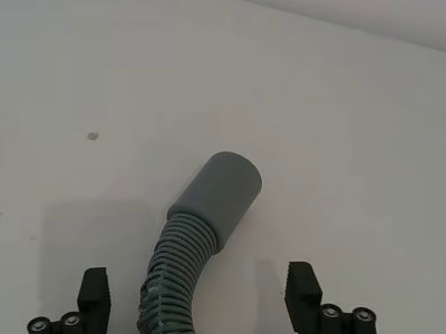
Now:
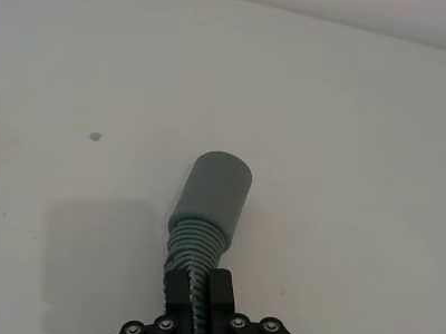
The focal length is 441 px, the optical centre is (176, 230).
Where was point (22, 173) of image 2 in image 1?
[23, 174]
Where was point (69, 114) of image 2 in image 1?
[70, 115]
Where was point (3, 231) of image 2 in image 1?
[5, 231]
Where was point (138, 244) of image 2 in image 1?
[137, 245]
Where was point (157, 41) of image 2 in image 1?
[157, 43]
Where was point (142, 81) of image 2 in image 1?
[141, 83]
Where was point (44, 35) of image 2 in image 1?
[44, 36]
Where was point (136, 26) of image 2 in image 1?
[136, 27]
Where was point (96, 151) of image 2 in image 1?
[96, 153]
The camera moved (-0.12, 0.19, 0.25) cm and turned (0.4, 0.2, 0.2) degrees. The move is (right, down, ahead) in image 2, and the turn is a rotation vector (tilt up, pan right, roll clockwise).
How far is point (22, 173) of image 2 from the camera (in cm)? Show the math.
Same point in image 1: (23, 174)
Lens distortion: small
With the camera's turn undone = (23, 174) rotated by (-0.4, -0.2, -0.2) degrees = (21, 178)
Shift in y = 178 − 173 = 5 px, too small to triangulate
Estimated depth ≈ 19.5 cm
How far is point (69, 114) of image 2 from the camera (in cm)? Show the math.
Same point in image 1: (70, 115)
Lens distortion: small
With the camera's turn undone = (70, 115) rotated by (-0.4, -0.2, -0.2) degrees = (68, 119)
Shift in y = 119 − 114 = 5 px, too small to triangulate
Estimated depth ≈ 21.1 cm
